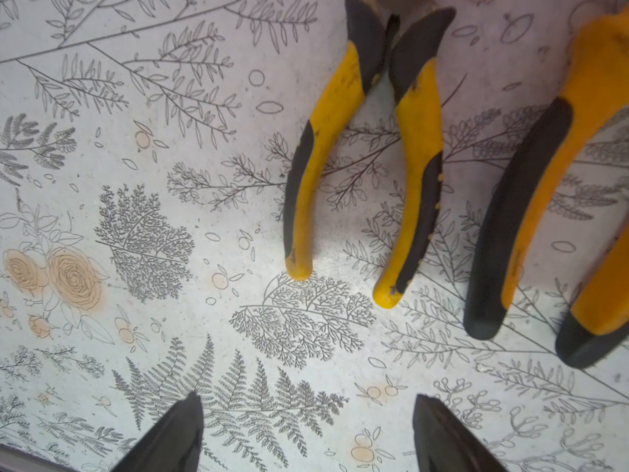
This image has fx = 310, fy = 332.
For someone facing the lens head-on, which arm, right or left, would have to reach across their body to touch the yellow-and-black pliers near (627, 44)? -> right
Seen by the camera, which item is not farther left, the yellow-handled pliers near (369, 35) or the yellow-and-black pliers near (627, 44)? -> the yellow-and-black pliers
